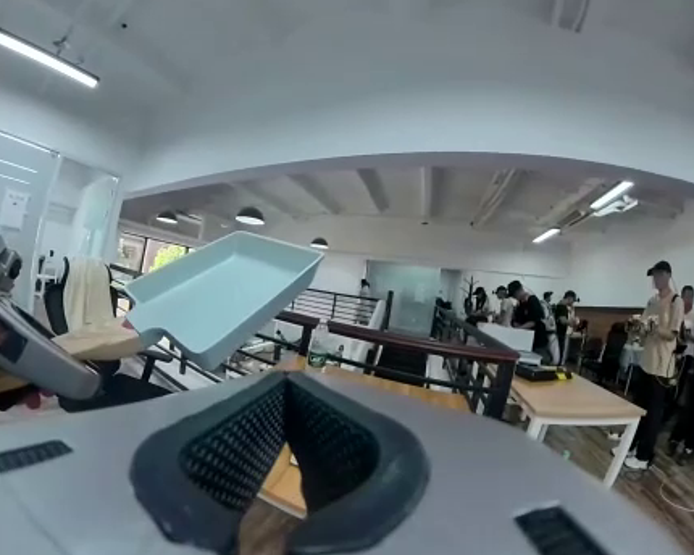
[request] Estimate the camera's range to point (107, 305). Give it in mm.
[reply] Roughly 982 millimetres
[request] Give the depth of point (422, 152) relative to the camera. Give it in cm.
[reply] Roughly 143.2 centimetres
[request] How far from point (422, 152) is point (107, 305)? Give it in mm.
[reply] Roughly 2139 millimetres
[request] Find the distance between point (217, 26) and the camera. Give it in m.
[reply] Roughly 1.504 metres
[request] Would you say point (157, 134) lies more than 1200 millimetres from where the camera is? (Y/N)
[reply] Y
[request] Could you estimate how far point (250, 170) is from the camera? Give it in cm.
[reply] Roughly 185.6 centimetres
